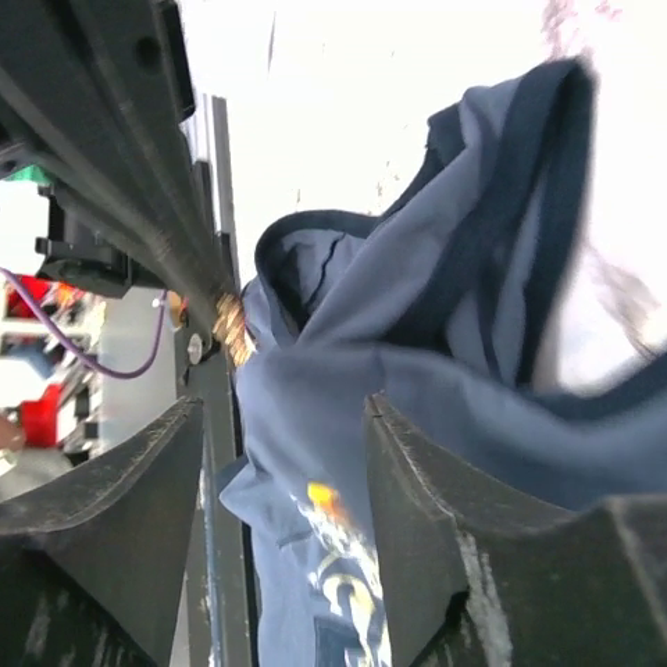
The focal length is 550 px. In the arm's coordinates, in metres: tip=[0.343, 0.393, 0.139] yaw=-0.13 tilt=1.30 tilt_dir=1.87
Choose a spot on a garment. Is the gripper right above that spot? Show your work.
Garment: pixel (403, 284)
Spot straight below the gripper: (321, 409)
Error right in the picture ≈ -0.007 m, after correcting for the viewing angle (in raw pixels, the point is right of the landing spot)
Error up in the picture ≈ 0.045 m
Picture right, in the arm's axes = (cos(yaw), sin(yaw)) = (cos(-0.13), sin(-0.13)) = (0.992, -0.130)
Picture up, in the arm's axes = (-sin(yaw), cos(yaw)) = (0.130, 0.992)
Move = error right × picture right + error up × picture up = -0.007 × (0.992, -0.130) + 0.045 × (0.130, 0.992) = (-0.001, 0.046) m
Target = tip + move = (0.343, 0.393) + (-0.001, 0.046) = (0.342, 0.439) m
Distance to move = √((-0.001)² + 0.046²) = 0.046 m
Lined up (within 0.02 m)? 0.046 ≥ 0.02, so no
